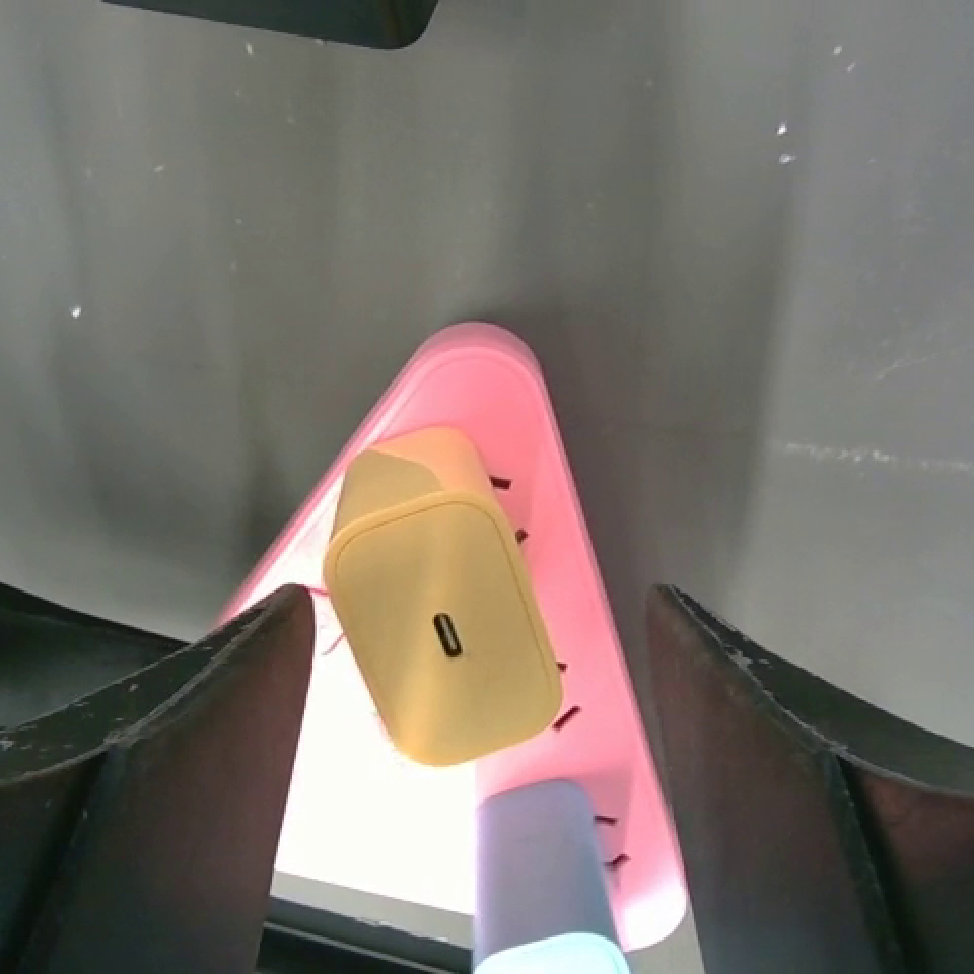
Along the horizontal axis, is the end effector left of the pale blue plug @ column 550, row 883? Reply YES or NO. YES
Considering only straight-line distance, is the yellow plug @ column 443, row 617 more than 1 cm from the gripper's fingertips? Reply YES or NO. YES
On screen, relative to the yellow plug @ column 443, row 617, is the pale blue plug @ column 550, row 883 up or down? down
